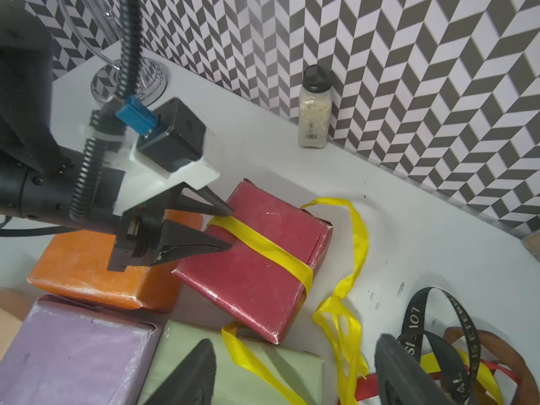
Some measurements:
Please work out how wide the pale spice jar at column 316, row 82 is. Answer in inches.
~2.0 inches
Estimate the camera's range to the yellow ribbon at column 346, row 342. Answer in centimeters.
~29.5 centimeters
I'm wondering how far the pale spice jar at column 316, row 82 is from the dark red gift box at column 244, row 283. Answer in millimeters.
~290 millimeters
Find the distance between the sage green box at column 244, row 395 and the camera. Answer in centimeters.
~21.8 centimeters
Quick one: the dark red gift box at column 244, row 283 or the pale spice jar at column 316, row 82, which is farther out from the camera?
the pale spice jar
